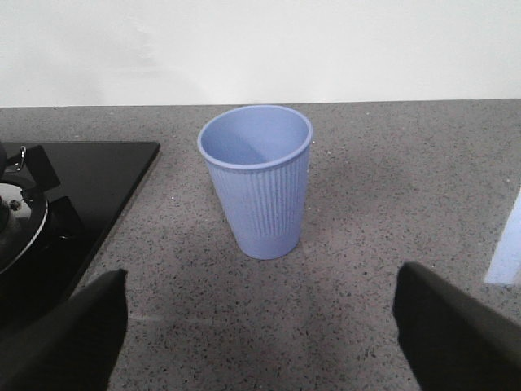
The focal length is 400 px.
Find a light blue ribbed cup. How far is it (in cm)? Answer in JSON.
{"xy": [254, 147], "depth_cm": 32.4}
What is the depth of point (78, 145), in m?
0.494
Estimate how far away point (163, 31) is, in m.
0.503
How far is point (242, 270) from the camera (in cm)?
32.7
